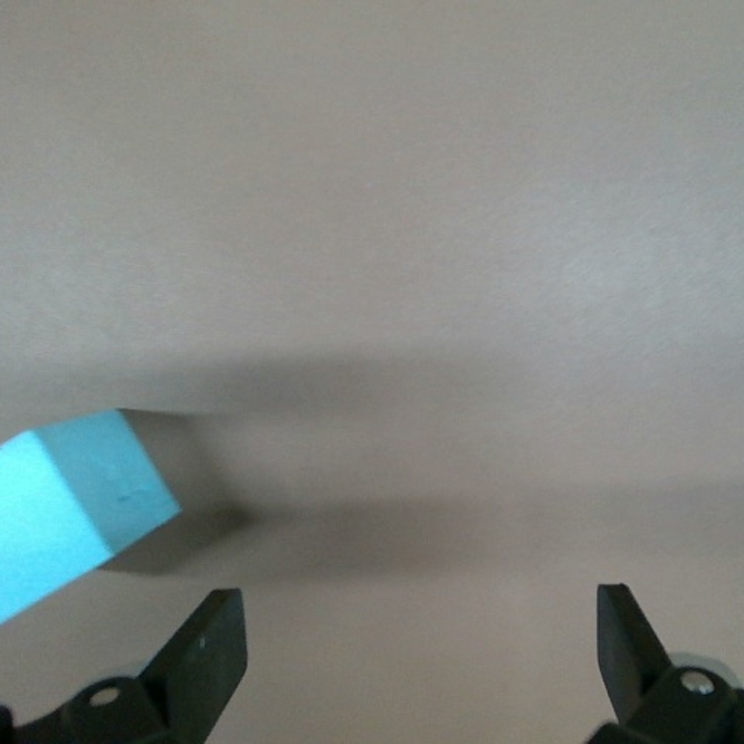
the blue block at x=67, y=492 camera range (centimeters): 23.1
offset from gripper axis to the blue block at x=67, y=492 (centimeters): left: 14.2, up: 0.6
